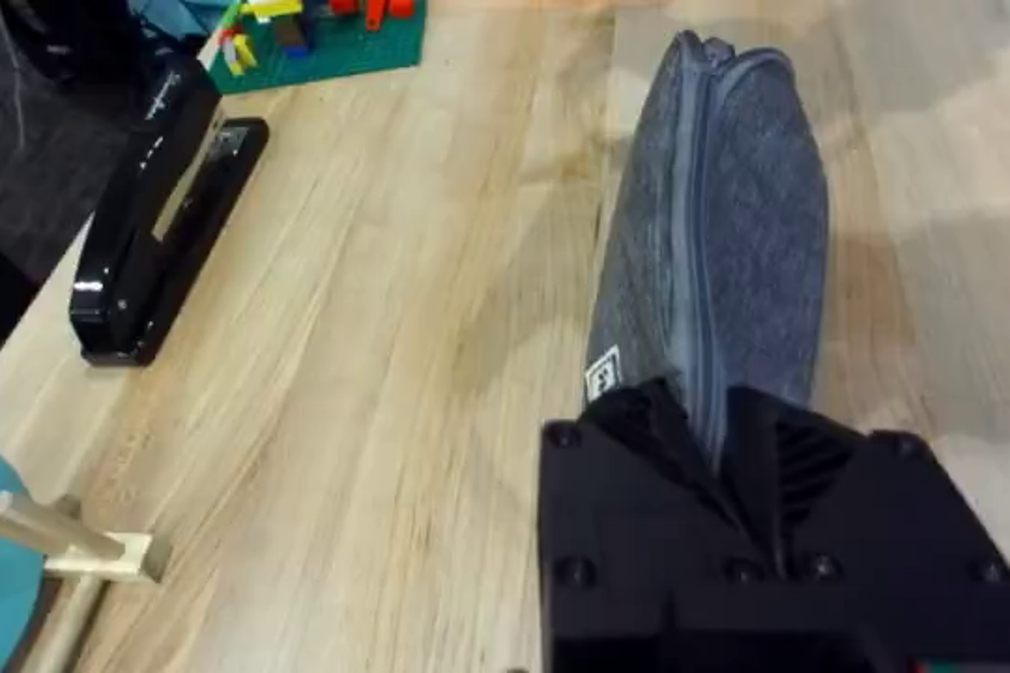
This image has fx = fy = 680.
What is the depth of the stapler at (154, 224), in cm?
39.1
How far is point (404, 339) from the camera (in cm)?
32.6
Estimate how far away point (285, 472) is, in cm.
29.5
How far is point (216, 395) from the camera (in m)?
0.325
